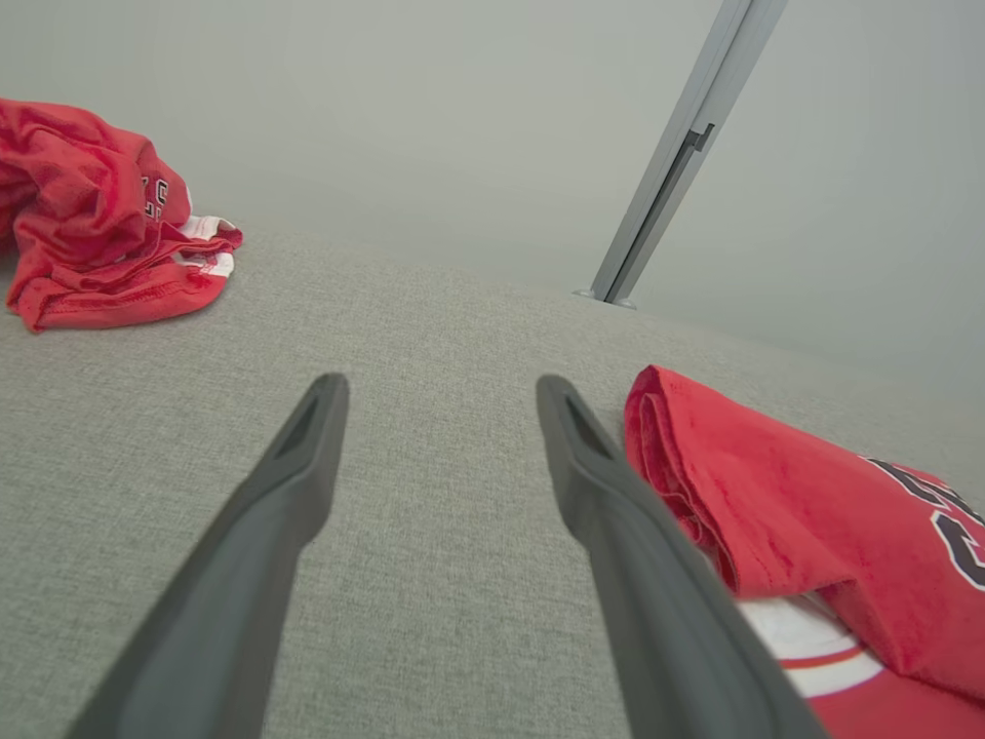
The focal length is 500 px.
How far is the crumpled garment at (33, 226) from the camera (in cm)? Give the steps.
Real size ≈ 11.1 cm
Edges: (7, 306), (74, 106)
Size in the image = √((74 − 7)² + (306 − 106)²) = 211 px
Distance from the camera = focal length × real size / size in the image = 500 × 11.1 / 211 = 26.3 cm
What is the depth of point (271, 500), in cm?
7.4
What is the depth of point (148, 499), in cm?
19.8
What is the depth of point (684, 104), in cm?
61.2
